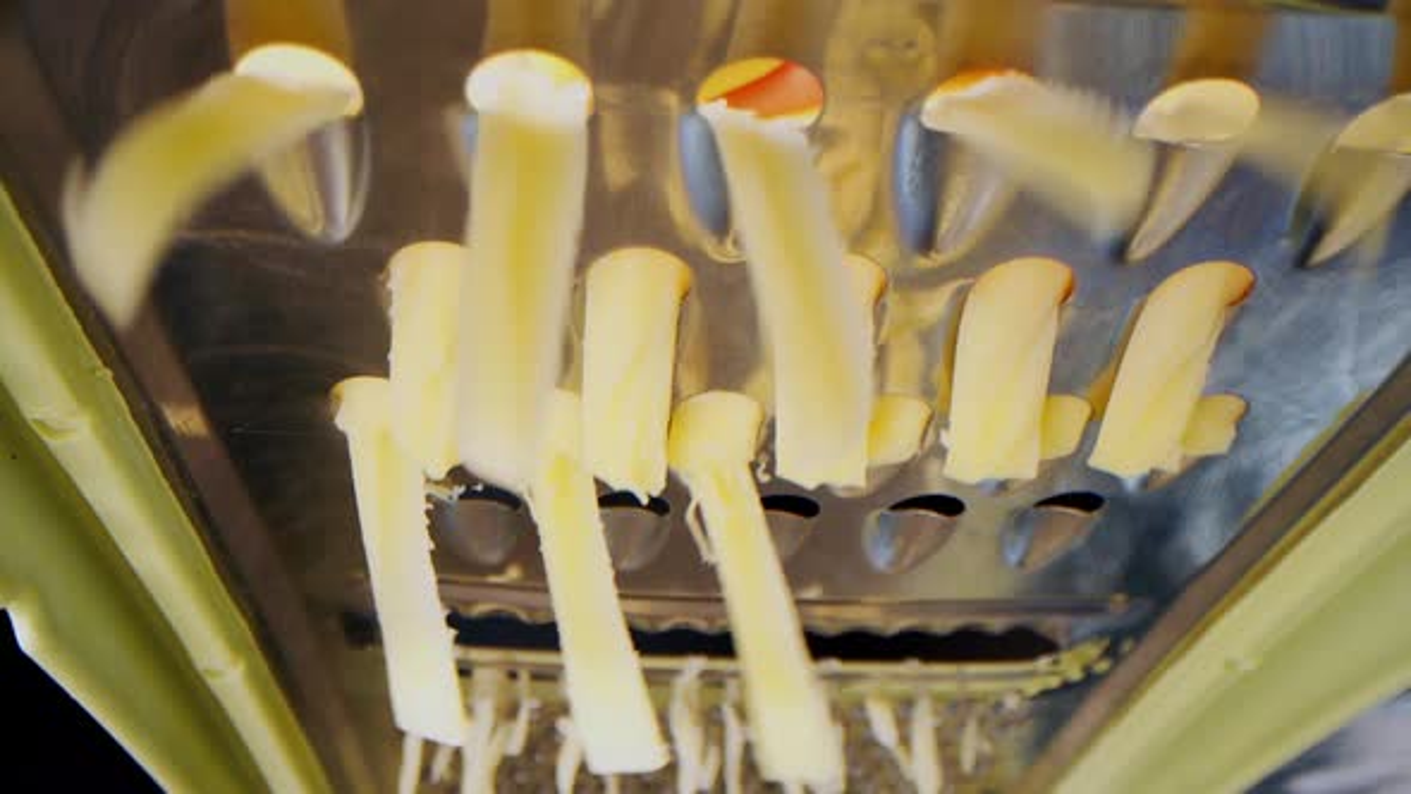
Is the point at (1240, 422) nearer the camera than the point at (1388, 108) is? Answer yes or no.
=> no
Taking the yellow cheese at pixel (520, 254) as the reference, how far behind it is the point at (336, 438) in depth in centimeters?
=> approx. 2.1 centimeters
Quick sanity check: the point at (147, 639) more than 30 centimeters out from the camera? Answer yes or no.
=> no
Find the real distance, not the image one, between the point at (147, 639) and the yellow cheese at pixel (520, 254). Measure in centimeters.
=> approx. 4.7 centimeters
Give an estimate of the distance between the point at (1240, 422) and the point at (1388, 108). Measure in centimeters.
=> approx. 3.0 centimeters
